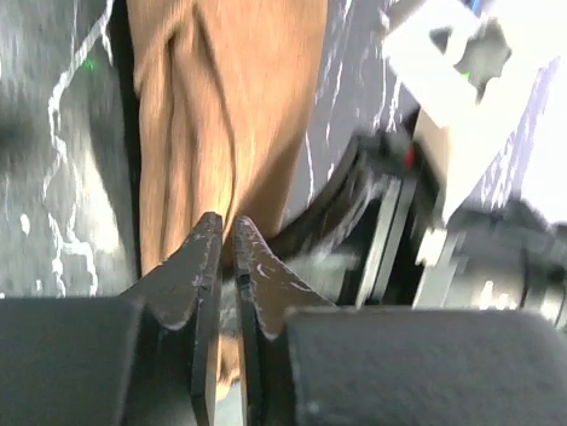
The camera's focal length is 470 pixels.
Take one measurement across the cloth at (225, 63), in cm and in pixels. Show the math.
Actual span: about 7.5 cm
Edge pixels: (134, 71), (320, 56)
Apparent span = sqrt((320 - 134)^2 + (71 - 56)^2) = 187 px
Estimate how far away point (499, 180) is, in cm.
58.2
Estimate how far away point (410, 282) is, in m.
0.171
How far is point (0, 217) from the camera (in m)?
0.165
